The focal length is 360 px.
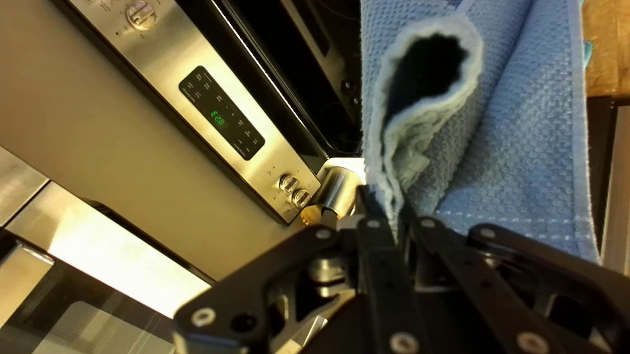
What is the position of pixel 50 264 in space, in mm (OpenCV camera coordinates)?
(-250, 82, 340)

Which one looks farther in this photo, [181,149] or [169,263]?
[181,149]

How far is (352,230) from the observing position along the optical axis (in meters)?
0.129

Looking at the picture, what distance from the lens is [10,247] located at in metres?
0.328

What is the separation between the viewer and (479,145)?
17.2 centimetres

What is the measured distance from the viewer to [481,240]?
120 mm

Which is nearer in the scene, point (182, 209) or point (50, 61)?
point (50, 61)

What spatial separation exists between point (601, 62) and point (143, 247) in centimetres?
177.4

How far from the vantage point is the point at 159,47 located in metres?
0.714

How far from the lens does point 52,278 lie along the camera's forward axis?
0.365m

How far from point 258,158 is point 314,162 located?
270 mm

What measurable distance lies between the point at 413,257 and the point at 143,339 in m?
0.430

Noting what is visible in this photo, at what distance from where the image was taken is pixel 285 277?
0.102 meters

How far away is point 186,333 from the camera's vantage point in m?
0.080

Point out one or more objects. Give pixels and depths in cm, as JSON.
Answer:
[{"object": "towel", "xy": [521, 148], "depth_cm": 16.5}]

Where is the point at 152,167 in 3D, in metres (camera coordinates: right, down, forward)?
(-0.367, -0.021, 0.808)

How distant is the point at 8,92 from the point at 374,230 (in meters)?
0.772

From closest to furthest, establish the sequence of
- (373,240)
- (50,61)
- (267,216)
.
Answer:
(373,240), (50,61), (267,216)
